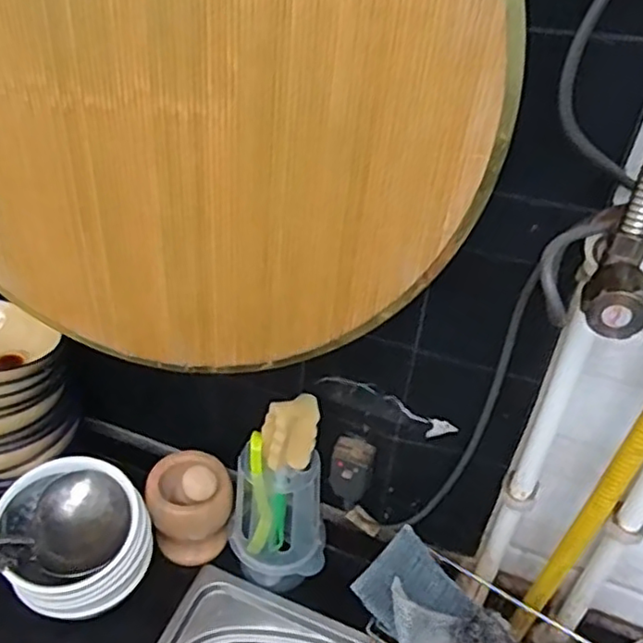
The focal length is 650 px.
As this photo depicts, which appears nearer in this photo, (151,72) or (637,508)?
(151,72)

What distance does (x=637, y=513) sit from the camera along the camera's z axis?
2.021 ft

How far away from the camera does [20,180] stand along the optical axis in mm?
470

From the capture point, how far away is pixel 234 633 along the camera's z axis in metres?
0.723

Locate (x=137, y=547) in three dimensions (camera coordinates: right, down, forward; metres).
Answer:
(-0.204, 0.250, 0.686)

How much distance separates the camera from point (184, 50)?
404 mm

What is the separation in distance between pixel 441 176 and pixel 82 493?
1.716ft

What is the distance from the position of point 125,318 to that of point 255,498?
262 millimetres

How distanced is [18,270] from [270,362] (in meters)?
0.229

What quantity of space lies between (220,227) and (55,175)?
131mm

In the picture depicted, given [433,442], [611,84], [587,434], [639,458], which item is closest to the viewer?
[611,84]

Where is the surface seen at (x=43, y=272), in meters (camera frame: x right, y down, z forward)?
(-0.235, -0.041, 0.519)

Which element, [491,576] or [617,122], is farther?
[491,576]

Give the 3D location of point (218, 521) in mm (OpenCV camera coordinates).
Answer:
(-123, 237, 750)

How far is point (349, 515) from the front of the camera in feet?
2.501

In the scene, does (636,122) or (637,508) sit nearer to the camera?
(636,122)

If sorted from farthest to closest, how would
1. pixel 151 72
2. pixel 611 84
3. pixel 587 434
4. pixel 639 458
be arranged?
pixel 587 434 → pixel 639 458 → pixel 611 84 → pixel 151 72

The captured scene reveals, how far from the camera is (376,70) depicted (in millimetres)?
404

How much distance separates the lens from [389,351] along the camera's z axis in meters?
0.641

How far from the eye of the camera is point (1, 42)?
411mm

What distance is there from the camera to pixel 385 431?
695mm

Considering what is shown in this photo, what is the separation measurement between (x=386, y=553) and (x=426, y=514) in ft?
0.433

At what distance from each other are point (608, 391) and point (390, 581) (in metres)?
0.245
